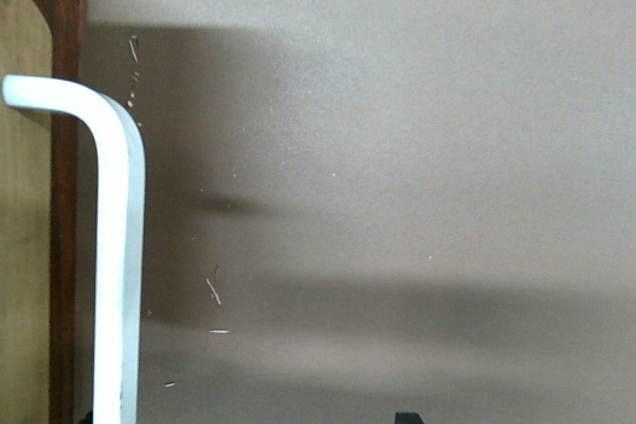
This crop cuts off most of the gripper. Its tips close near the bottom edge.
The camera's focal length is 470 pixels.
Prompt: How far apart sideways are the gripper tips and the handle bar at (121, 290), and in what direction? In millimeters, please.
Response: I'd say 32 mm left.

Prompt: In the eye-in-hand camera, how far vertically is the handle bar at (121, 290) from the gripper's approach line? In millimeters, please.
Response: Should be 55 mm up.

